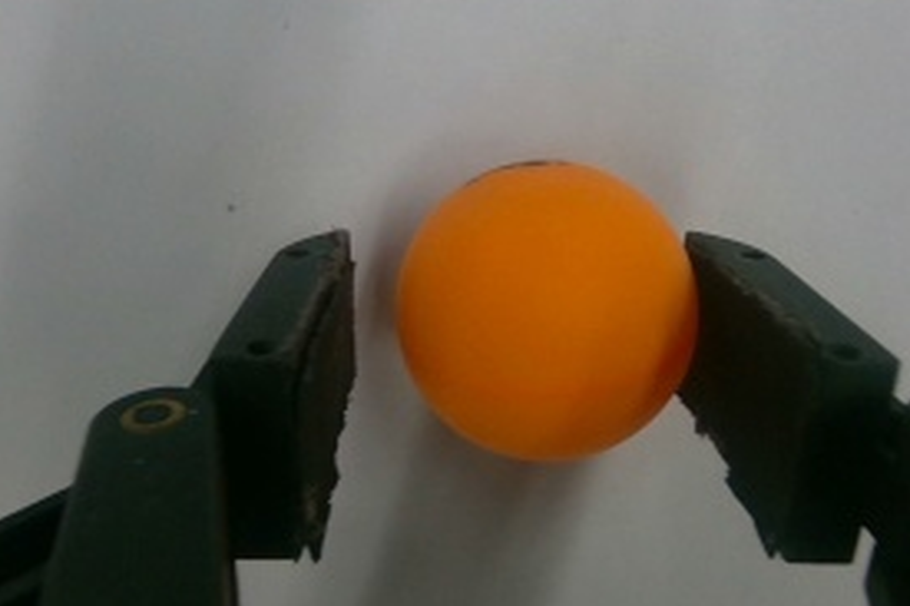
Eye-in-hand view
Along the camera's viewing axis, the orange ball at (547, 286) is 79 millimetres out.
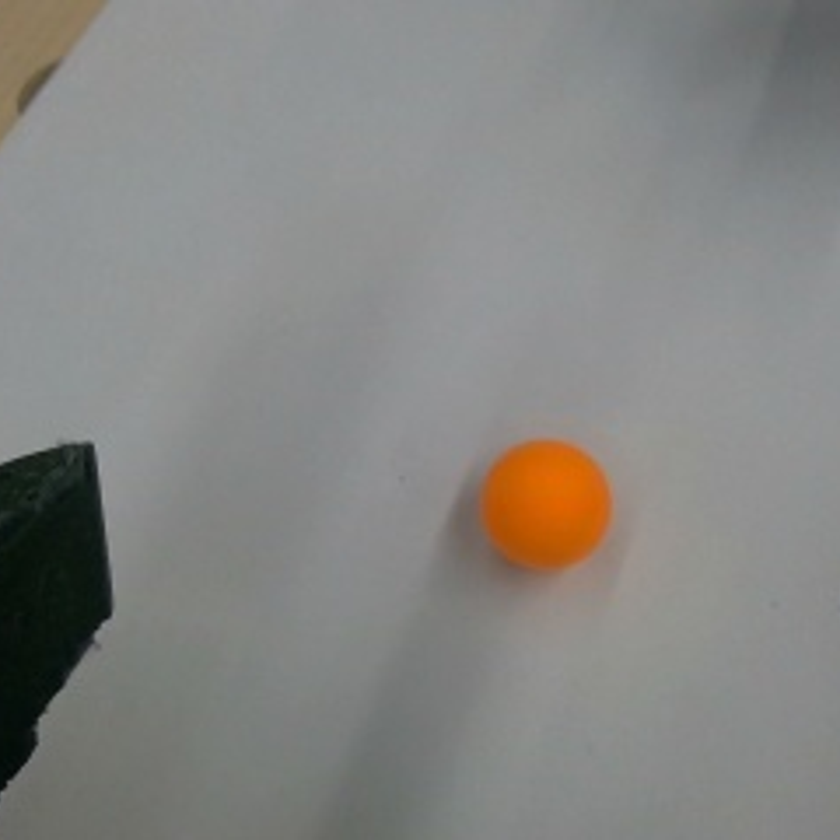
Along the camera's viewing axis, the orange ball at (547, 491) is 227 millimetres out.
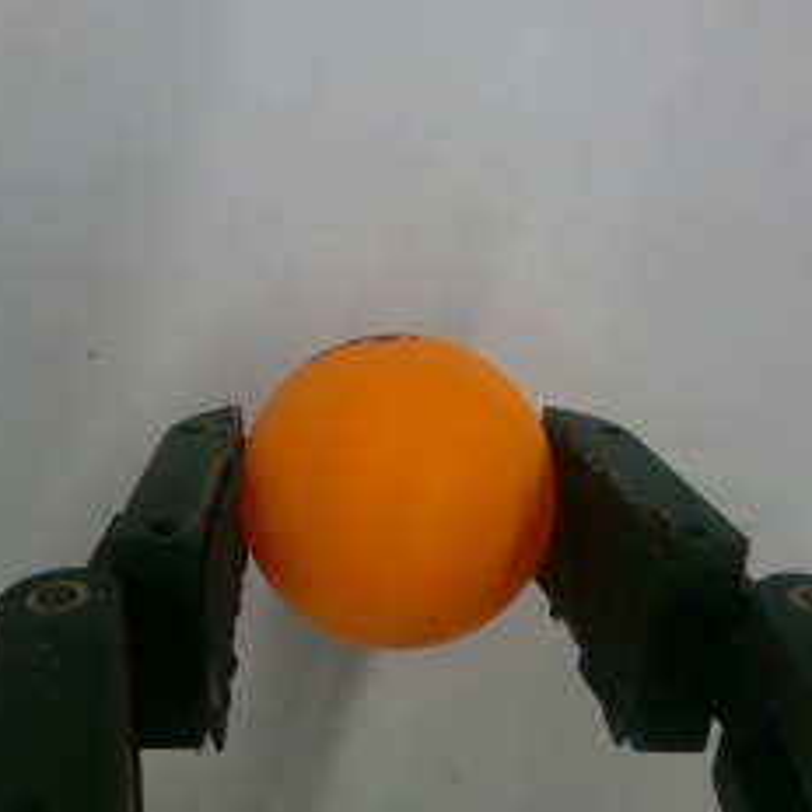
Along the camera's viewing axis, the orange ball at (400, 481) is 78 millimetres out.
